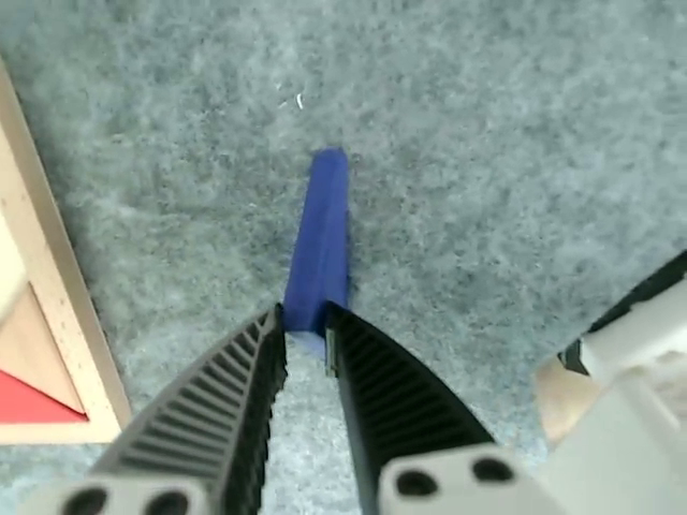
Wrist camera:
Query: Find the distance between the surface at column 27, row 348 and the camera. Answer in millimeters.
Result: That's 140 mm.
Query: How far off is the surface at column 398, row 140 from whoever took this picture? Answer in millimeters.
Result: Roughly 121 mm.
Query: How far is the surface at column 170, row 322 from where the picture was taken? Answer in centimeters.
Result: 14.5 cm, roughly.
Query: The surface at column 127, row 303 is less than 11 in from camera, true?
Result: yes
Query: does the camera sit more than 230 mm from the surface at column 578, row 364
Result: no
